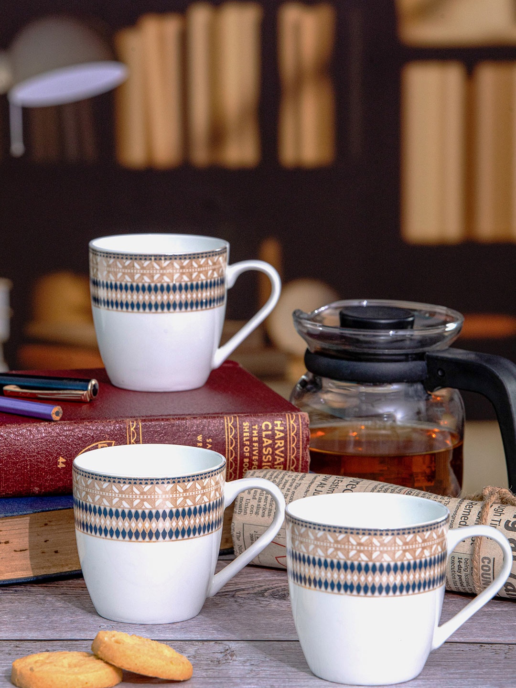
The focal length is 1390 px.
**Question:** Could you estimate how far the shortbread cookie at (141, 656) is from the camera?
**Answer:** 66.3 centimeters

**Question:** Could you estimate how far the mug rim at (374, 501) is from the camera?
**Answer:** 71.7 centimeters

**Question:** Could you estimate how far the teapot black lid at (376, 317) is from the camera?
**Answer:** 89.2 centimeters

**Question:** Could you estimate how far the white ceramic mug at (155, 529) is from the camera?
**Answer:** 71.7 centimeters

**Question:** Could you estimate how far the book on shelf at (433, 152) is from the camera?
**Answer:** 148.5 centimeters

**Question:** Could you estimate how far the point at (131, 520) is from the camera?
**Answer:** 71.5 centimeters

